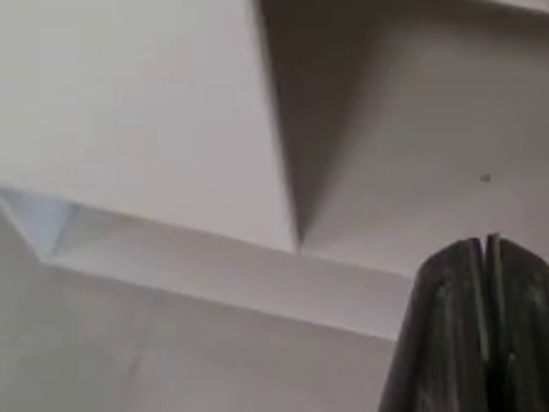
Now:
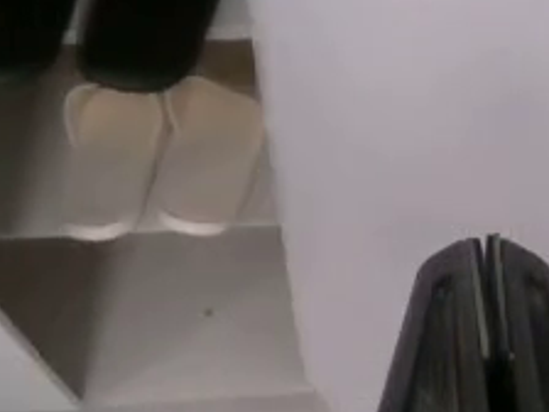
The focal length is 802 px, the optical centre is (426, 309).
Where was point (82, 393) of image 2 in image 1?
[305, 230]
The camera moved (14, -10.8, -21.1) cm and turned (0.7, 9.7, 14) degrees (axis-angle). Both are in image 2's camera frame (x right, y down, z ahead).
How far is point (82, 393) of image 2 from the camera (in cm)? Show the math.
Match in image 1: (305, 230)
Lens distortion: small
Without the rotation = (305, 230) rotated by (-0.7, -9.7, -14) degrees = (147, 287)
Disparity in y = 287 - 393 = -106 px
Pixels from centre = 287 - 309 = -22 px
Depth = (focal length * move down - pixels from centre * move ahead) / disparity = (802 * (-10.8) - (-22) * (-21.1)) / (-106) = (-8661.6 - 464.2) / (-106) = -9125.8 / (-106) = 86.1 cm
